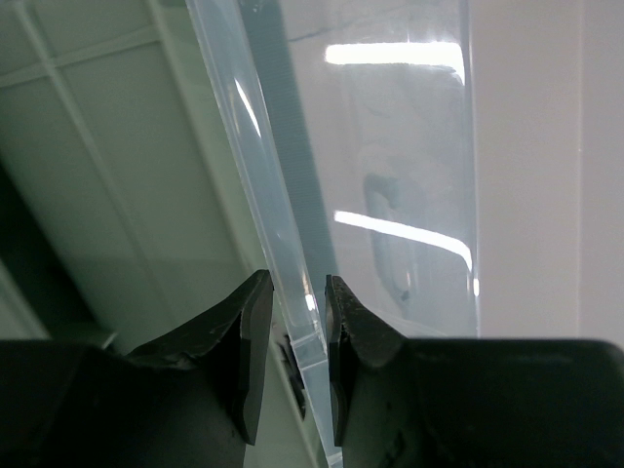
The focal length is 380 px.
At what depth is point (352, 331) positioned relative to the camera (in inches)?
3.44

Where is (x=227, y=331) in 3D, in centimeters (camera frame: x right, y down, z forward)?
(-1.9, 2.1, 8.6)

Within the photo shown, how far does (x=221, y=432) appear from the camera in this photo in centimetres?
7.3

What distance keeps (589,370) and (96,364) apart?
0.04 meters

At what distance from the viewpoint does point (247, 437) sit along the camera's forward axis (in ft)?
0.34

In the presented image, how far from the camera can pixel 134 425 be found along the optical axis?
45 millimetres

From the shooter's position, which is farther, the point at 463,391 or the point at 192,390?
the point at 192,390

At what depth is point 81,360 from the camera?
3.5 cm

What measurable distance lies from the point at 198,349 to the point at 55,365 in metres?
0.04

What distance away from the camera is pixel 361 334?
3.33 inches

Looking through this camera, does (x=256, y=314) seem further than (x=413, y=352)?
Yes

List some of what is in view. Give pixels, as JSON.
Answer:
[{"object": "green box wall", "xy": [117, 175]}]

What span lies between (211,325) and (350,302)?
38 mm

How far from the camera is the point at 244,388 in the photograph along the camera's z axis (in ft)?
0.32

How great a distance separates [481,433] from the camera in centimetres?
3.0

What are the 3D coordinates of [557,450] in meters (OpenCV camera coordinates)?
(0.019, 0.016, 0.029)
